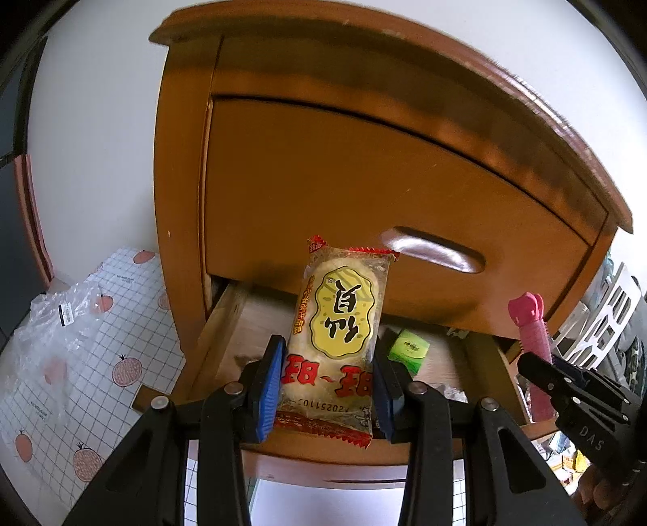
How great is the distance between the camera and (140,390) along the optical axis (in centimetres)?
11.2

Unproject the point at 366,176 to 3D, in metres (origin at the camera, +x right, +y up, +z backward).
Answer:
(0.029, 0.067, -0.152)

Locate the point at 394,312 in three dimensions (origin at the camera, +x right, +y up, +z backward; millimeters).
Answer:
(66, -31, -219)

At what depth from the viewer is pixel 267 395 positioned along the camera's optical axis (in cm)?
8.0

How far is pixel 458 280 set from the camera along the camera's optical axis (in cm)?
19.2

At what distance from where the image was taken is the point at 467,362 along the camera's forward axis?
325 millimetres

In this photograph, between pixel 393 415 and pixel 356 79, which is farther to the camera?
pixel 356 79

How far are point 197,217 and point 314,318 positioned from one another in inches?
4.98

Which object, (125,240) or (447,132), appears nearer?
(447,132)

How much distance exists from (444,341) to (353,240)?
27.5cm

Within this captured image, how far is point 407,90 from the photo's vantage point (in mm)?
111

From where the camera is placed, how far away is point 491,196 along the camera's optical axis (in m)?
0.147

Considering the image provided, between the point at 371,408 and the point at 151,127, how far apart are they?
706mm

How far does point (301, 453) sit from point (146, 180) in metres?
0.706

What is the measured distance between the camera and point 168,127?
0.128m

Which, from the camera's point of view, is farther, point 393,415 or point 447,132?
point 447,132

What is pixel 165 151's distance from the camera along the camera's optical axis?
138mm

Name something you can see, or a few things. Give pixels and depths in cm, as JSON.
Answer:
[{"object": "snack packet", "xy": [337, 331], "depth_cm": 10.8}, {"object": "green packet", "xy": [409, 350], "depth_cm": 29.6}, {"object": "open drawer", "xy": [227, 323], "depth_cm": 24.4}]
